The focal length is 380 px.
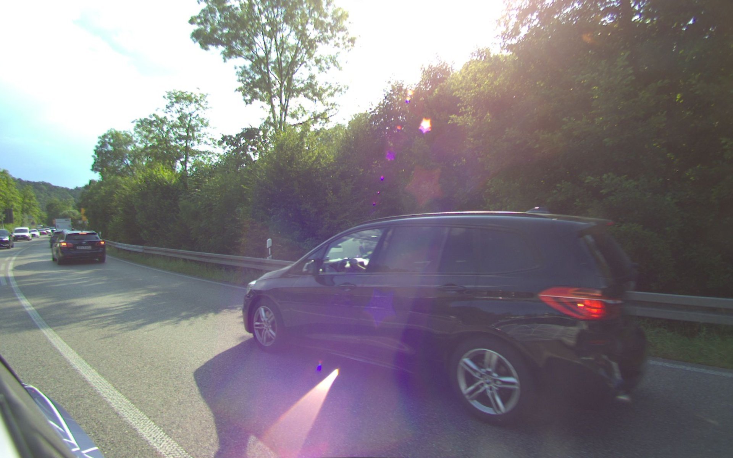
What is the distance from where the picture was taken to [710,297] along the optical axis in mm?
2117

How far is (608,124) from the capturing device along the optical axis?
264 inches

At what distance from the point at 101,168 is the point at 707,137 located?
57.9 m

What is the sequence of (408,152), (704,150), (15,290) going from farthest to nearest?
(408,152)
(15,290)
(704,150)

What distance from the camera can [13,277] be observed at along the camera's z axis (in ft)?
42.3

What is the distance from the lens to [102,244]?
16.5 metres

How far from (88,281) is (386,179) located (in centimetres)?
1028

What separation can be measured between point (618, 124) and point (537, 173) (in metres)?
3.61

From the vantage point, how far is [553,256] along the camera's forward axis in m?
2.67

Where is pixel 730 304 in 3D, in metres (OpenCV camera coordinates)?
(2.00, 0.40, 2.06)

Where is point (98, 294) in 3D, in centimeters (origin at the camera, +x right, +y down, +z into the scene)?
(-635, 158, 923)

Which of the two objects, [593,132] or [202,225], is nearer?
[593,132]

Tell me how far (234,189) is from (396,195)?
21.3ft

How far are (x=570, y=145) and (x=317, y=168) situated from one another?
292 inches

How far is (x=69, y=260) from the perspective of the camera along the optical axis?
617 inches

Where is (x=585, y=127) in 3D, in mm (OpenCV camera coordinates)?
(4399, -1899, 7448)

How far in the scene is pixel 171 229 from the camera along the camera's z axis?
18.5m

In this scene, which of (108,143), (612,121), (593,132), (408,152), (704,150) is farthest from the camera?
(108,143)

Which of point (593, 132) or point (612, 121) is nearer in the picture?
point (612, 121)

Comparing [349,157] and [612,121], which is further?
[349,157]

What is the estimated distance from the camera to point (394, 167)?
1414 cm

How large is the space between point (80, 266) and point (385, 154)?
13840 mm

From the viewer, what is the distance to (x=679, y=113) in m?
7.56
